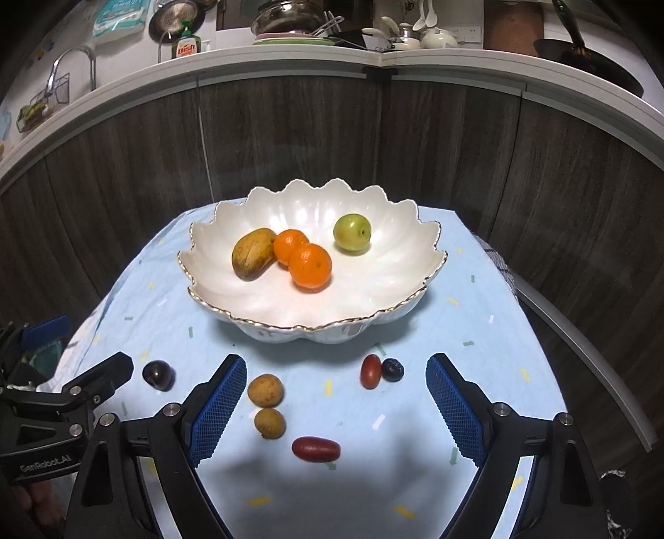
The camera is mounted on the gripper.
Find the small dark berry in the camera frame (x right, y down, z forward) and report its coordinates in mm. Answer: (46, 68, 196)
